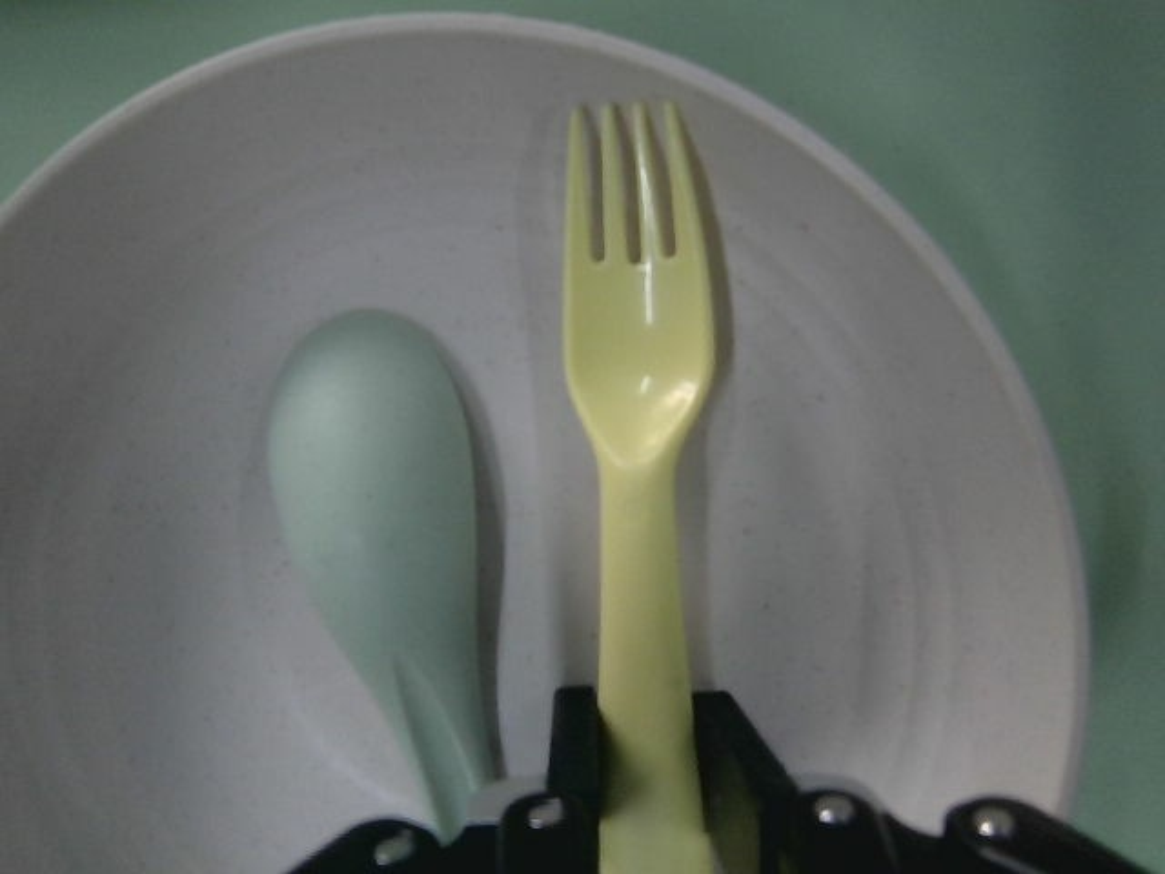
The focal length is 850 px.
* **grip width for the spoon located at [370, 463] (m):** 0.028
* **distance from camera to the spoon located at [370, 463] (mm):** 139
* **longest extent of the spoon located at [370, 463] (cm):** 7.6
